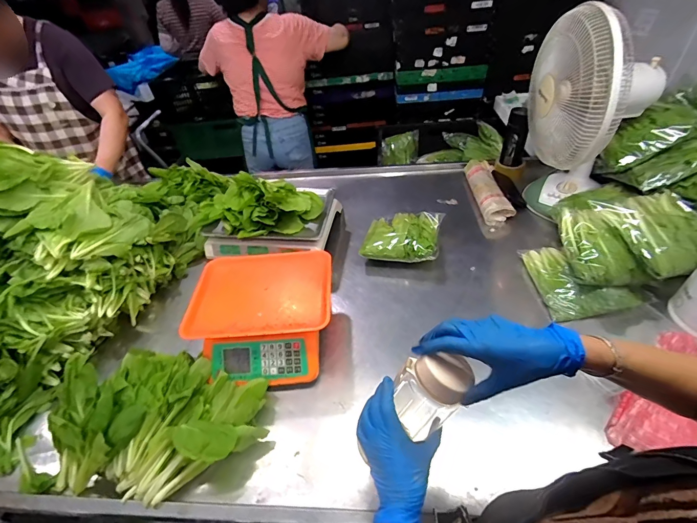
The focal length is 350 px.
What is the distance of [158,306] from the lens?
952mm

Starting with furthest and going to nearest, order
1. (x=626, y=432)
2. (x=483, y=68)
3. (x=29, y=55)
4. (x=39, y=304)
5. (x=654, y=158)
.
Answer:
(x=483, y=68), (x=29, y=55), (x=654, y=158), (x=39, y=304), (x=626, y=432)

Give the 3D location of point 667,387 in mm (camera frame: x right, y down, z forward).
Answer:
(359, 142, 393)

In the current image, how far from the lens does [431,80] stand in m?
1.53

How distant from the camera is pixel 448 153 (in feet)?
4.76

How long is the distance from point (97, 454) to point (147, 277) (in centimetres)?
45.0

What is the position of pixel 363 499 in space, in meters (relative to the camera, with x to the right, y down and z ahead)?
(0.024, 0.376, 0.551)

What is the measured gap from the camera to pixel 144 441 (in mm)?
608

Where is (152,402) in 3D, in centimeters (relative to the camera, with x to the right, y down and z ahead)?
(-35.2, 25.3, 62.6)

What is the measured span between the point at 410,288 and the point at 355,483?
454mm

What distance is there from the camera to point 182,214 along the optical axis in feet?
3.53

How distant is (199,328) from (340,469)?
37.6 cm

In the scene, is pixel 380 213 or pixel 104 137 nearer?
pixel 380 213

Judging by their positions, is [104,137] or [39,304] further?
[104,137]

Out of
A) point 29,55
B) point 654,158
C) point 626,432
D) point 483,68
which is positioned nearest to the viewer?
point 626,432

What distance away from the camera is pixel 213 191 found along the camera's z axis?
1.21 meters

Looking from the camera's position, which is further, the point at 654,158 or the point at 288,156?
the point at 288,156

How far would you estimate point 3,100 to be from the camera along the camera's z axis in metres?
1.24

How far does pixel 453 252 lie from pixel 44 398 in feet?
3.32

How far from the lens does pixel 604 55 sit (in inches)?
27.13

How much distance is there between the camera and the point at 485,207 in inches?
40.74

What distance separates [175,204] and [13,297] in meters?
0.47

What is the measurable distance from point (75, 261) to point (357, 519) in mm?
798
